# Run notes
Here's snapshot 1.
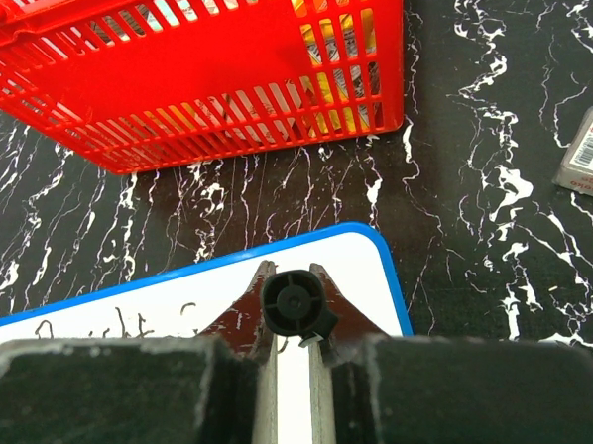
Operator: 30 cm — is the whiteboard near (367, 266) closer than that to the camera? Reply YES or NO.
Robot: YES
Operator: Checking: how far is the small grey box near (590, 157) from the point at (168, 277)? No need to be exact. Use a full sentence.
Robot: In the real scene, the small grey box near (590, 157) and the point at (168, 277) are separated by 33 cm, point to point.
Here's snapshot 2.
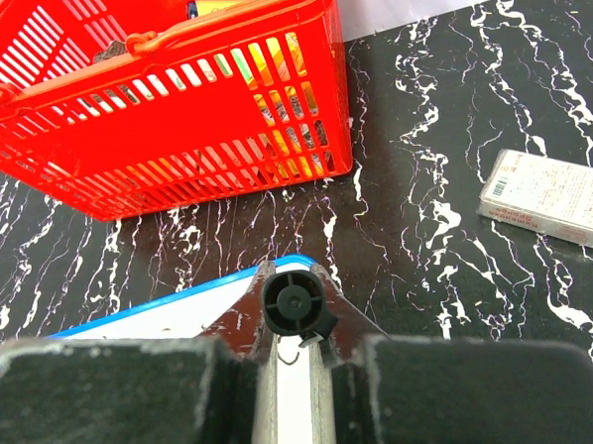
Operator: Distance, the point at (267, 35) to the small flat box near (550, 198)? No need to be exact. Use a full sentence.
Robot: The distance separating the point at (267, 35) and the small flat box near (550, 198) is roughly 28 cm.
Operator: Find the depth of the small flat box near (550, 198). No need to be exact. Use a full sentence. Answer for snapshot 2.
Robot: The small flat box near (550, 198) is at a depth of 34 cm.
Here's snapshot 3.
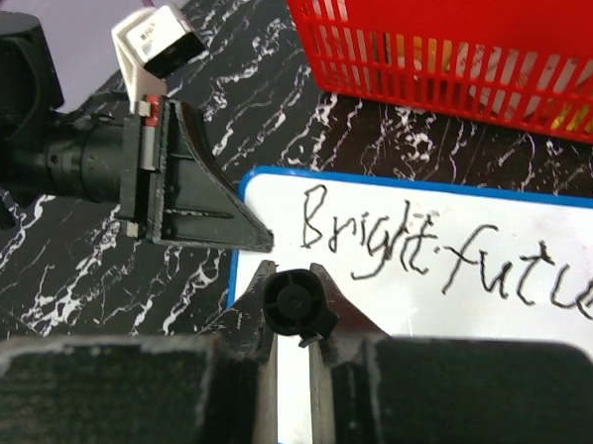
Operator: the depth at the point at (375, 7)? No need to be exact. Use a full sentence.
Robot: In this image, the depth of the point at (375, 7) is roughly 37 cm.
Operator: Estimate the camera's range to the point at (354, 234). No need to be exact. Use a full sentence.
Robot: The point at (354, 234) appears at a camera distance of 26 cm.
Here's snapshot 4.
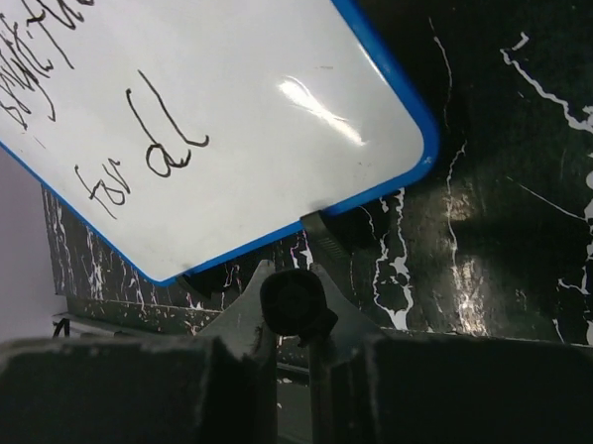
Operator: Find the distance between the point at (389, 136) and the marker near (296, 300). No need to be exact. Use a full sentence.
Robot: Measured point to point, the point at (389, 136) and the marker near (296, 300) are 9 cm apart.
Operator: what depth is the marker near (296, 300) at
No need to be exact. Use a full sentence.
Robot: The depth at the marker near (296, 300) is 9 cm.
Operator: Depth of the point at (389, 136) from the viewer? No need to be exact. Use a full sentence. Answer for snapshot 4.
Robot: The depth of the point at (389, 136) is 15 cm.
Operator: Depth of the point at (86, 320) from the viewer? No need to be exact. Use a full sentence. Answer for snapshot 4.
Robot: The camera's distance to the point at (86, 320) comes out to 62 cm.
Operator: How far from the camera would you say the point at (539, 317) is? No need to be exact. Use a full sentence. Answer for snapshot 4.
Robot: The camera sees the point at (539, 317) at a depth of 16 cm.
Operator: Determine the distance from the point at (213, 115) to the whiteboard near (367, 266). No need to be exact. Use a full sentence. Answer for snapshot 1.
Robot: As the crow flies, the point at (213, 115) to the whiteboard near (367, 266) is 25 cm.
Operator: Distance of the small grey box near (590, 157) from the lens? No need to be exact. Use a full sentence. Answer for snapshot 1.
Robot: The small grey box near (590, 157) appears at a camera distance of 30 cm.
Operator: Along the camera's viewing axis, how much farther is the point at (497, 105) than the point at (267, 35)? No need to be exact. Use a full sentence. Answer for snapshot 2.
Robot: How much farther the point at (497, 105) is than the point at (267, 35) from the camera: 17 cm.
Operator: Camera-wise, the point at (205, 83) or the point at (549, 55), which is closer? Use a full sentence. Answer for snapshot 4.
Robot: Between the point at (205, 83) and the point at (549, 55), the one more in the foreground is the point at (549, 55).
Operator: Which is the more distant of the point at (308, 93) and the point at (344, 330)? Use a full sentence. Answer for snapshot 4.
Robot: Between the point at (308, 93) and the point at (344, 330), the one lying at greater depth is the point at (308, 93).
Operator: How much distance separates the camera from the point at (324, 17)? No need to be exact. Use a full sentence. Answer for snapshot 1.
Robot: From where the picture was taken, the point at (324, 17) is about 28 cm away.
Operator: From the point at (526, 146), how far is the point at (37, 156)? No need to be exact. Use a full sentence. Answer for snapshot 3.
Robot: The straight-line distance between the point at (526, 146) and the point at (37, 156) is 45 cm.
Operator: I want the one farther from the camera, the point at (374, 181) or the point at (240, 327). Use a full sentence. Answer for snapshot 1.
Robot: Measured from the camera, the farther of the point at (374, 181) and the point at (240, 327) is the point at (374, 181).
